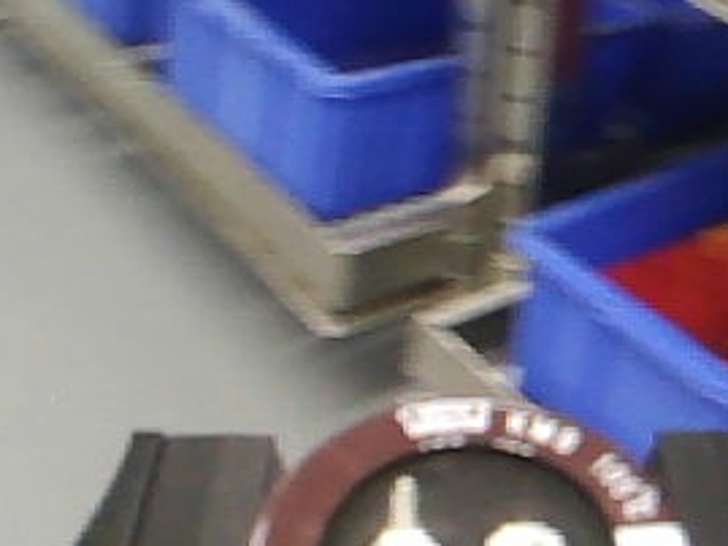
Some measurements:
What distance separates the spot at <193, 371> from the camera? Roughly is fine.
Answer: 163cm
What distance separates the spot at <580, 460> from the camera? Roughly is fine.
Answer: 11cm
What distance separates the spot at <680, 450> from the camera? Roughly is fine.
Answer: 11cm
What distance separates the spot at <266, 95> from the camera? Roughly is fine.
Answer: 133cm
